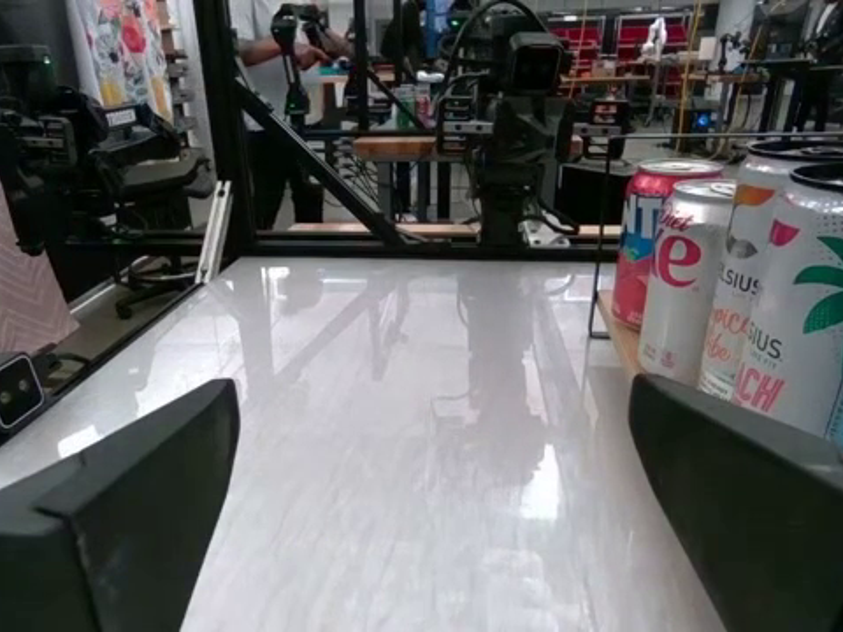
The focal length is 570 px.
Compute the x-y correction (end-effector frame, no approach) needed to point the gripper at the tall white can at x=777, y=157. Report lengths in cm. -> Right: 15.4 centimetres; up: 3.5 centimetres.
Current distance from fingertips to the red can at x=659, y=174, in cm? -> Roughly 35.9 centimetres.
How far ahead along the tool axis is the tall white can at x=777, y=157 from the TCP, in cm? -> Roughly 14.6 centimetres.
